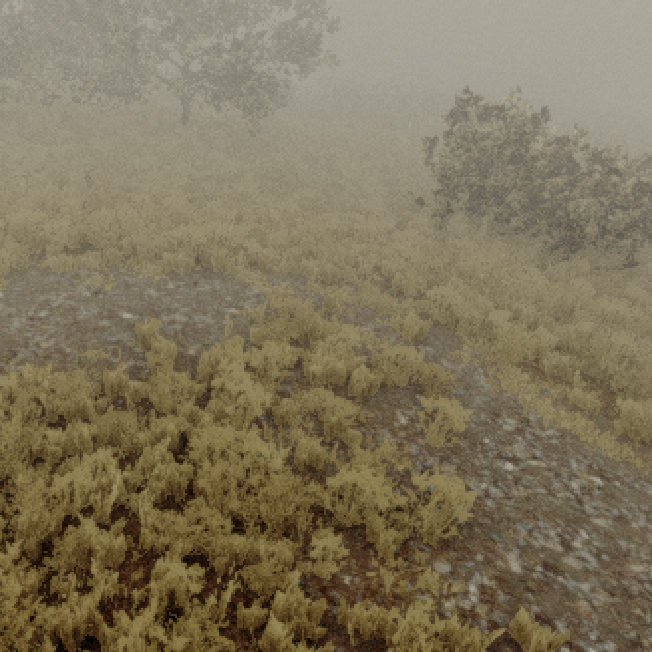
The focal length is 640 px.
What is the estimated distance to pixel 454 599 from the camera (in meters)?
6.03

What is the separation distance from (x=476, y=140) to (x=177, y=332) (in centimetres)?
1096

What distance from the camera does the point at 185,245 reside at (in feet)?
40.0

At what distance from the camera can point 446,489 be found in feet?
21.3

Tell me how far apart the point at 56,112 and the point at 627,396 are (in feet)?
68.1

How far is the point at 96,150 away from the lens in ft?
59.0

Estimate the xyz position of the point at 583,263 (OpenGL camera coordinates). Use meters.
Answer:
(5.57, 1.42, -14.91)

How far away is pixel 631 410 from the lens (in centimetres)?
946

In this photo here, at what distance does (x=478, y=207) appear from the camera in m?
17.9

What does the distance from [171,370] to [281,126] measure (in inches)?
919

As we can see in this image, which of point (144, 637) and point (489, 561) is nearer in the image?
point (144, 637)

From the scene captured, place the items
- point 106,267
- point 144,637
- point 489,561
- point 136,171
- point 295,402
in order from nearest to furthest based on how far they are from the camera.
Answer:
1. point 144,637
2. point 489,561
3. point 295,402
4. point 106,267
5. point 136,171

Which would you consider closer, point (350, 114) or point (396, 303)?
point (396, 303)

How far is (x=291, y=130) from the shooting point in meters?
27.7

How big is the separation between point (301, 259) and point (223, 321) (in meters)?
3.53

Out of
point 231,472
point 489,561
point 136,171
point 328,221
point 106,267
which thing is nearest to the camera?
point 231,472

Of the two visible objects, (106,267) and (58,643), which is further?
(106,267)

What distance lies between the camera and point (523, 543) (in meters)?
6.93

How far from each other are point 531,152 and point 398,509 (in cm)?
1226

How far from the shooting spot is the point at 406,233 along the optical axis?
15271 mm

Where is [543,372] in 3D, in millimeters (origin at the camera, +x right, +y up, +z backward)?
(3404, -722, -10798)

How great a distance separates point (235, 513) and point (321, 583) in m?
1.04
